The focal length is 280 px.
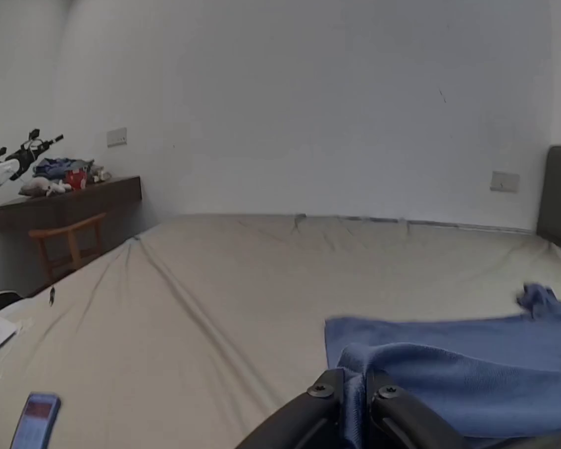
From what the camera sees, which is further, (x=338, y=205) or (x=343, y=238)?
(x=338, y=205)

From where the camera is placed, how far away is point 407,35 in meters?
1.080

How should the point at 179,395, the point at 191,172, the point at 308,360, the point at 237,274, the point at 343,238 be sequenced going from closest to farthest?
the point at 179,395, the point at 308,360, the point at 237,274, the point at 343,238, the point at 191,172

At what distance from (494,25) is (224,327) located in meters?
1.753

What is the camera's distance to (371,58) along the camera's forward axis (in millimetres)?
1153

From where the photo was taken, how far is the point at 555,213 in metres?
0.918

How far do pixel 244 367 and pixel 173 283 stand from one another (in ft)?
1.294

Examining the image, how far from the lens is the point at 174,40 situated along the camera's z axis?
52.54 inches

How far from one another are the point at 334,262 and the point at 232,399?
1.790 feet

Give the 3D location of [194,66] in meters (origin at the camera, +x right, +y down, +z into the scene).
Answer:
(-0.496, -0.831, 1.346)

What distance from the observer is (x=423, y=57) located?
1.088 m

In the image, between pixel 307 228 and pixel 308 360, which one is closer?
pixel 308 360

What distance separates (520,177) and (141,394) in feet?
5.581

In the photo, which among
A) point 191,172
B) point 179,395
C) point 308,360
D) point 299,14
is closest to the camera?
point 179,395

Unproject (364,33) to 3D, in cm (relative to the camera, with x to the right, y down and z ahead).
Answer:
(33.8, -93.0, 113.0)

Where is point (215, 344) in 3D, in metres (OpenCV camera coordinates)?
(-0.127, 0.212, 0.482)

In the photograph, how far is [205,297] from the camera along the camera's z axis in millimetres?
657

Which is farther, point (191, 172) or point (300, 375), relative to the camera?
point (191, 172)

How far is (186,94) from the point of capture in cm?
139.3

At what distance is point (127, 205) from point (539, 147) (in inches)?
89.19

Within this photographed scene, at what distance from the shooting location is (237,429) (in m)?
0.302

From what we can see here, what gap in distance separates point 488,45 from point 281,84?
107.5 cm

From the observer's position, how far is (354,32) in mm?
1141
